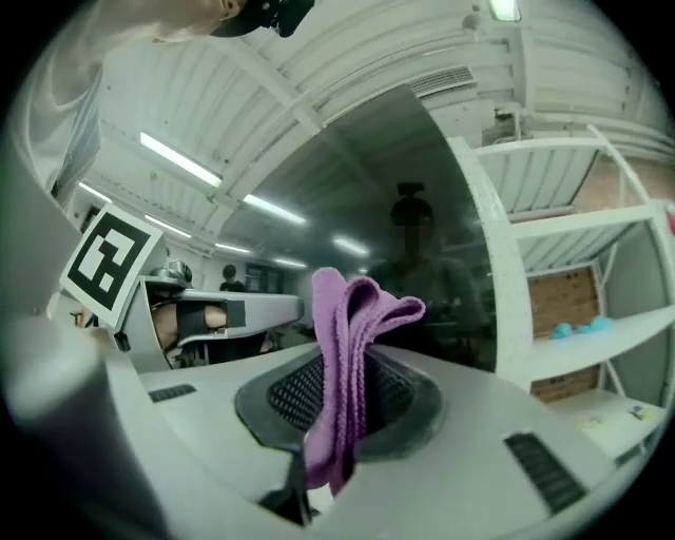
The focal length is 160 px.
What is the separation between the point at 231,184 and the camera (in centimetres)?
200.2

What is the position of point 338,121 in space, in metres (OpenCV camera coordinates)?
(-0.013, -0.410, 0.360)

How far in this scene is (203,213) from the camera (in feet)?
8.861

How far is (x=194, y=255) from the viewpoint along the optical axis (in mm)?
4025

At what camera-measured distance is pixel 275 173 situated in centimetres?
50.1

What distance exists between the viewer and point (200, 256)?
420.0cm

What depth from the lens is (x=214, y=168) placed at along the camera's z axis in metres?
1.673

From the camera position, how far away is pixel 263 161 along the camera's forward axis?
1675mm

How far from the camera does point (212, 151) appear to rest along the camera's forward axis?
141.7 cm

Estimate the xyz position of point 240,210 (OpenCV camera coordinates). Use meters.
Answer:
(-0.485, -0.267, 0.662)
